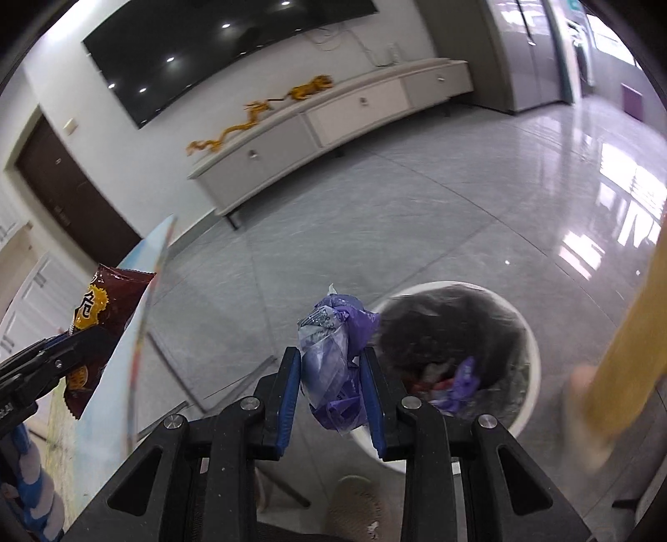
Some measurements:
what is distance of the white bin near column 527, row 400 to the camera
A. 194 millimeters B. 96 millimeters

A

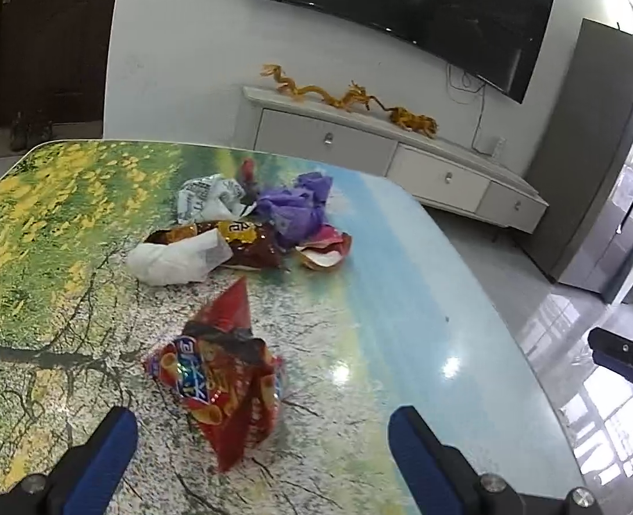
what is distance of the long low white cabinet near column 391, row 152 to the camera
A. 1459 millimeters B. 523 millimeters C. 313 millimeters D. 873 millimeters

A

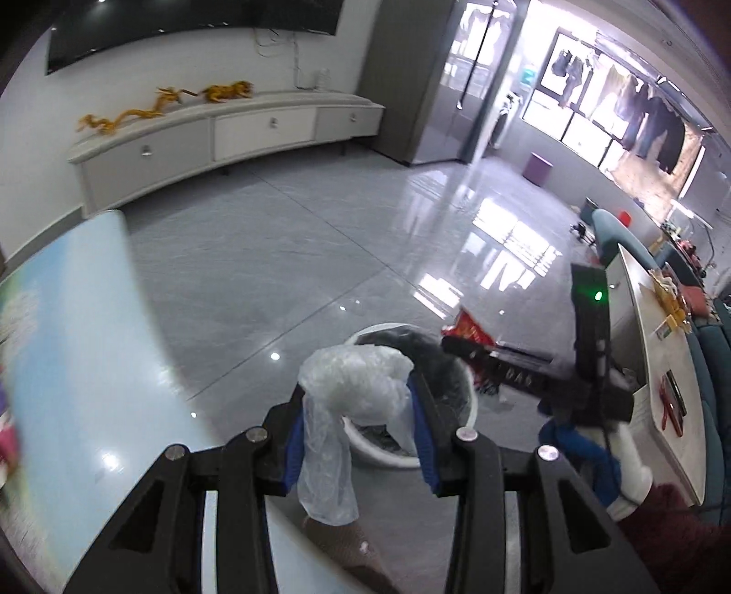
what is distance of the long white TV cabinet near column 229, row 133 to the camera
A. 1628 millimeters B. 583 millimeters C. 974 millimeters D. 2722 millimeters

C

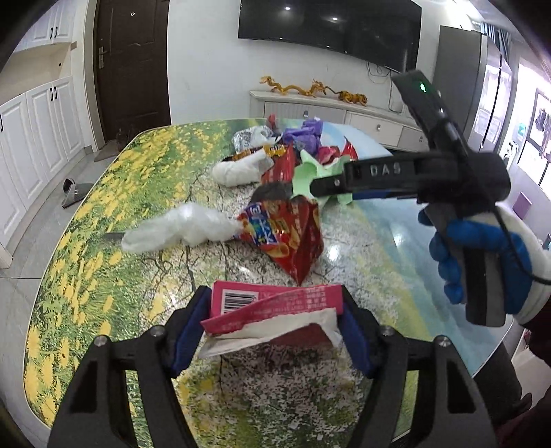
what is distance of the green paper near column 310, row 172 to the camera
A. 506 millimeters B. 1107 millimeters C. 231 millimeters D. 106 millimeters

C

